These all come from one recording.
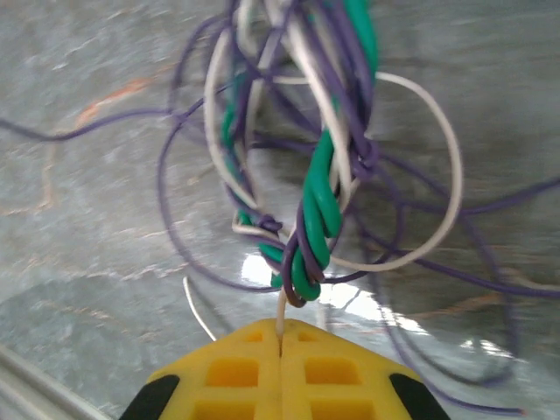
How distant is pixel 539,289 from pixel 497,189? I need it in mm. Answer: 29
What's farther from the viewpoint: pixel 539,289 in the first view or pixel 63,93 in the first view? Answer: pixel 63,93 in the first view
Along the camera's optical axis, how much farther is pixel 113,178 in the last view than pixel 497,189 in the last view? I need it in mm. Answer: 75
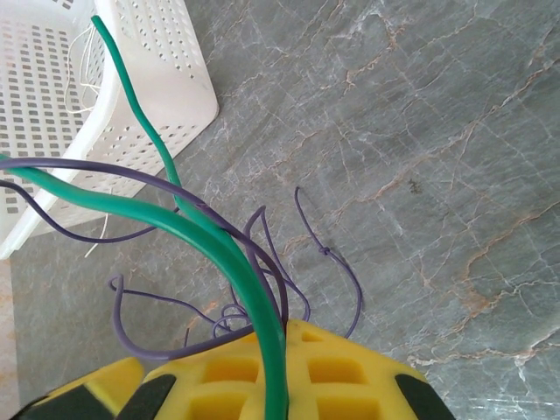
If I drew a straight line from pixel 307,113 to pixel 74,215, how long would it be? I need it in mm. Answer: 215
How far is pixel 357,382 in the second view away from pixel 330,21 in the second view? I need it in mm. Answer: 207
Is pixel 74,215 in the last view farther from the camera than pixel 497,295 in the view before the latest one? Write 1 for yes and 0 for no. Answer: 1
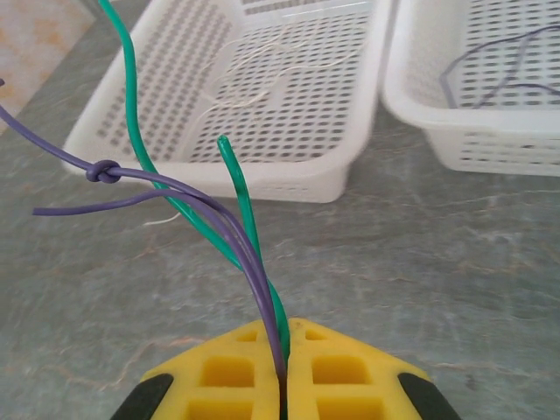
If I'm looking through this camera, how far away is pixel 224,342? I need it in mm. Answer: 77
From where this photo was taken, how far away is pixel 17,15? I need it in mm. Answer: 617
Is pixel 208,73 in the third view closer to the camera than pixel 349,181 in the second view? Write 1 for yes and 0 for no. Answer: 0
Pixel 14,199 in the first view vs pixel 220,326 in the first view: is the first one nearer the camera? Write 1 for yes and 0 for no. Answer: 0
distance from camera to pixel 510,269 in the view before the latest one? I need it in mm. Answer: 151
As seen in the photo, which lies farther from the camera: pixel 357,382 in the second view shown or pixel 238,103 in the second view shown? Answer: pixel 238,103 in the second view shown
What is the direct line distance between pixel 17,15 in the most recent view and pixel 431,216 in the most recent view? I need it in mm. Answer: 779
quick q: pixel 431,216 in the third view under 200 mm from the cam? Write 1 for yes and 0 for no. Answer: 0
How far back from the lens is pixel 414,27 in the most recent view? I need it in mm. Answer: 230
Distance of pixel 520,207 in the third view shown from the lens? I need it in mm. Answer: 249
